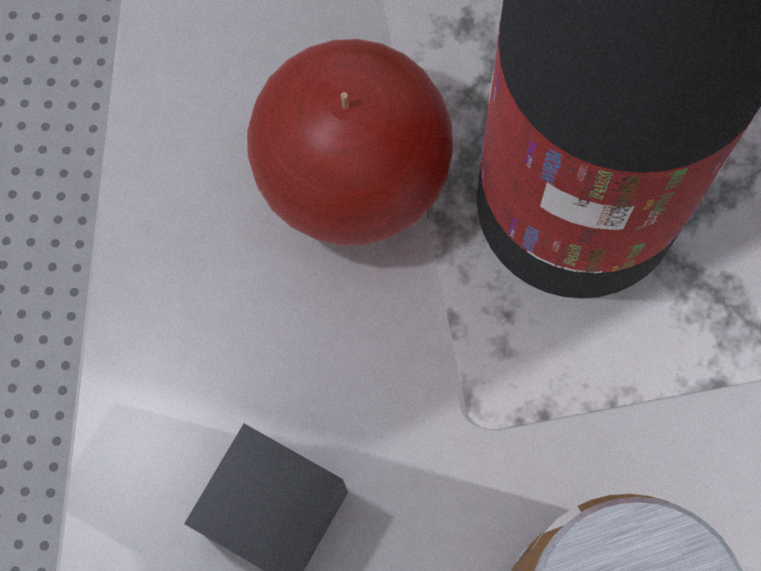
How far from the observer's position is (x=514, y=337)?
562mm

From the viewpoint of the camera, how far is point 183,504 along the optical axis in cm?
54.9

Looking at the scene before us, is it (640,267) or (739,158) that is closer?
(640,267)

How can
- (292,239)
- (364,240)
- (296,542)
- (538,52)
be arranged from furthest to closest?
(292,239) > (364,240) > (296,542) > (538,52)

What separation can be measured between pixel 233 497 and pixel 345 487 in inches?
1.88

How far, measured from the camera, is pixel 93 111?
4.213 ft

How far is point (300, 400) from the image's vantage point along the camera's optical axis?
22.01 inches

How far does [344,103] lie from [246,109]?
103 mm

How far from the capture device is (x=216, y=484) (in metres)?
0.507

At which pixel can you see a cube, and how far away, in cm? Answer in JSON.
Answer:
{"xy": [267, 503], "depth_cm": 50.4}

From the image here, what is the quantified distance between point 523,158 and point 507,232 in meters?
0.082

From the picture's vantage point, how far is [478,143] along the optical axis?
0.585 m

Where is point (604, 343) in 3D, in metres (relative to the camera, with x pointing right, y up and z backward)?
(0.094, -0.024, -0.560)

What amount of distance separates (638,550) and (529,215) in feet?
0.427

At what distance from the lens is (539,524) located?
543mm

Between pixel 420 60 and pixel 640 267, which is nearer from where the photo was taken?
pixel 640 267

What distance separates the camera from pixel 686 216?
0.495 meters

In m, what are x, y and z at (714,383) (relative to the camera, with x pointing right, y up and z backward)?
(0.139, -0.041, -0.554)
